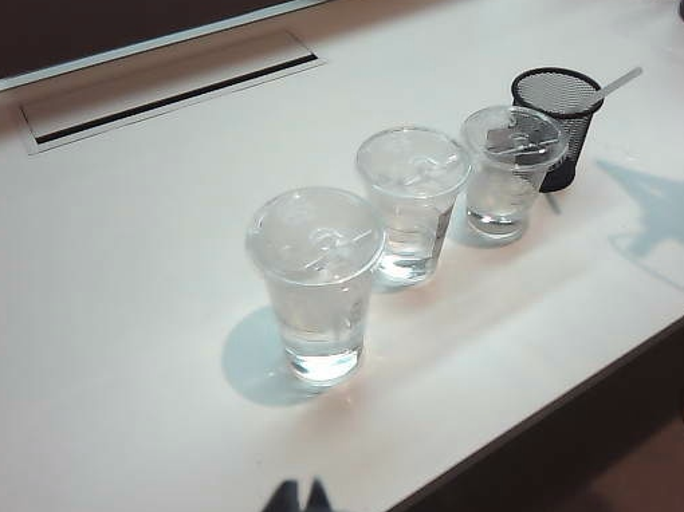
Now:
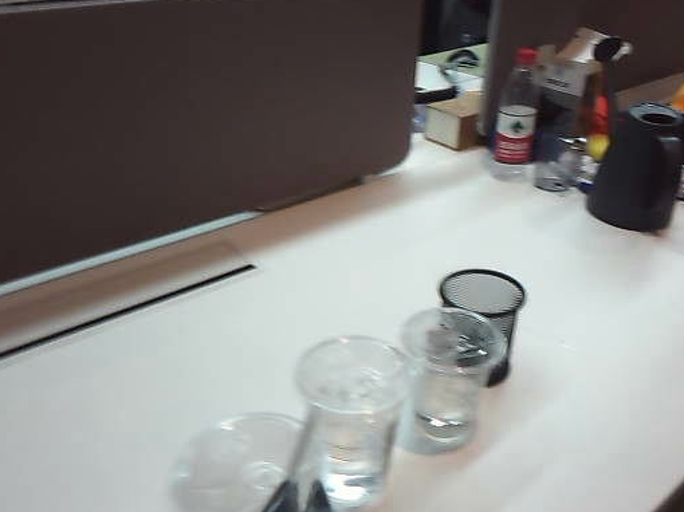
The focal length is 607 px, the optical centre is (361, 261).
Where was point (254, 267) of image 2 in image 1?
[317, 58]
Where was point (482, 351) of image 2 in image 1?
[541, 150]
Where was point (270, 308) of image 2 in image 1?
[332, 101]
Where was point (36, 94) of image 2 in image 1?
out of view
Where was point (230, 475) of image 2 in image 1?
[296, 237]
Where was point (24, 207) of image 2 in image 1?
out of view
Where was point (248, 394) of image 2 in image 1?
[310, 181]
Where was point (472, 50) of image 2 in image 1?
out of view
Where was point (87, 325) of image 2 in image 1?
[157, 104]
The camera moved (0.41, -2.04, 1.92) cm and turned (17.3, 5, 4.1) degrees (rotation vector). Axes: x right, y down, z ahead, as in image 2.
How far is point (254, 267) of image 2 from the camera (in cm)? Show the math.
Same point in image 1: (317, 58)
Lens distortion: small
With the camera's turn undone = (317, 58) rotated by (-17.3, -5, -4.1) degrees = (259, 253)
Parallax in y = 253 - 267 = -14 px
Pixels from centre = 253 - 261 = -8 px
Depth = (focal length * move down - pixels from centre * move ahead) / parallax = (607 * (-2.04) - (-8) * 1.92) / (-14) = (-1238.28 - (-15.36)) / (-14) = -1222.92 / (-14) = 87.4 cm
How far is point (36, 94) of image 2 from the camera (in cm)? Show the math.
Same point in image 1: out of view, so can't triangulate
Depth: about 70.9 cm
